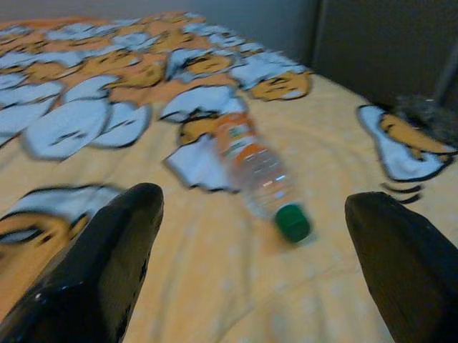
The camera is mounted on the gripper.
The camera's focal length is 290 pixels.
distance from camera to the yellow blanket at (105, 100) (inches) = 17.9
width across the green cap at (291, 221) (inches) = 0.9
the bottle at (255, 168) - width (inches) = 1.9
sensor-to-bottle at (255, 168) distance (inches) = 11.2
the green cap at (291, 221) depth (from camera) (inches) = 9.3
